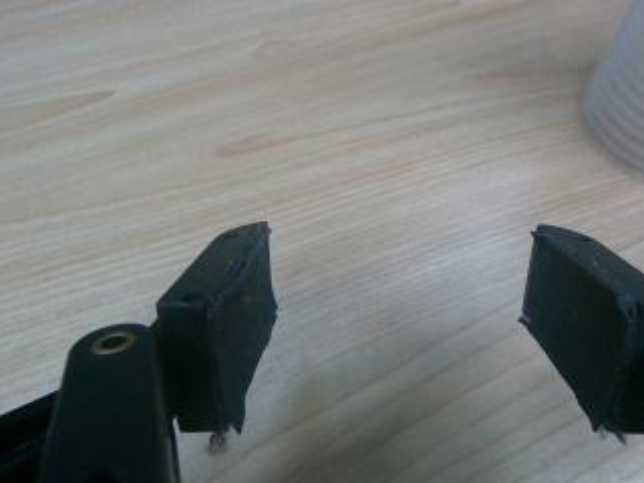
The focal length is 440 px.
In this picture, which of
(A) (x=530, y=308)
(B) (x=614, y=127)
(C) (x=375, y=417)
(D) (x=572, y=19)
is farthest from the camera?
(D) (x=572, y=19)

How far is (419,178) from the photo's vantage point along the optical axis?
0.525ft

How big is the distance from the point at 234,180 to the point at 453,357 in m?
0.099

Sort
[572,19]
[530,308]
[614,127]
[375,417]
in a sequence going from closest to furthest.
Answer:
[530,308] < [375,417] < [614,127] < [572,19]

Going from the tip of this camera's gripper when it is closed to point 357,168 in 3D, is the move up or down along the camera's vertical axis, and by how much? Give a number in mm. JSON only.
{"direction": "up", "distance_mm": 35}

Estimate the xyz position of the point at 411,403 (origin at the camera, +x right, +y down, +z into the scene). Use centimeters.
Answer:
(2.5, 4.4, 11.7)

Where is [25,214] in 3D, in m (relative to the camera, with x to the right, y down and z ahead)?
(-0.104, -0.010, 0.162)

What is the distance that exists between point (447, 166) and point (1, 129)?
0.179 metres

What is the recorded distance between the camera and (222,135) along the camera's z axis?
178 mm

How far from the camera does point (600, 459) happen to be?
0.106 m

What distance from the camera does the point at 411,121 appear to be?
17.6cm

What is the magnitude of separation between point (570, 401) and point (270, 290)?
8.7 cm

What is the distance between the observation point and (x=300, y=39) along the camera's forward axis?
211 millimetres

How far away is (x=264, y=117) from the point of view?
18.3 centimetres

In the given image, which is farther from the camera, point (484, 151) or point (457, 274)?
point (484, 151)

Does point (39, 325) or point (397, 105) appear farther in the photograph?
point (397, 105)

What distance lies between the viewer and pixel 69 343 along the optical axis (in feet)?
0.442

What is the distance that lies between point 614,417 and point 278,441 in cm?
7.9

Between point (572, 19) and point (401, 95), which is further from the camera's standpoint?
point (572, 19)

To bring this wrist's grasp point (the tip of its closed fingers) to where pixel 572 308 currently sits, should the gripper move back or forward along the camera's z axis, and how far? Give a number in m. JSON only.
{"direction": "back", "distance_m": 0.032}

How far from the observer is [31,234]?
0.516 feet

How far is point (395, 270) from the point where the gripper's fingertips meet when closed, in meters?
0.028

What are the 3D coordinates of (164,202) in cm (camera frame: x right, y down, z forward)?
(-5.6, -1.4, 16.1)

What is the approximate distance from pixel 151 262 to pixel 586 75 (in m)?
0.197

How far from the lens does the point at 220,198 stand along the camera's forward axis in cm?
16.1

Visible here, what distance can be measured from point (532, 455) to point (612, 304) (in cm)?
6.0

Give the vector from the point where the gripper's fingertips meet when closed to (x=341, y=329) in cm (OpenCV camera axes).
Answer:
(-1.4, 1.9, 1.9)
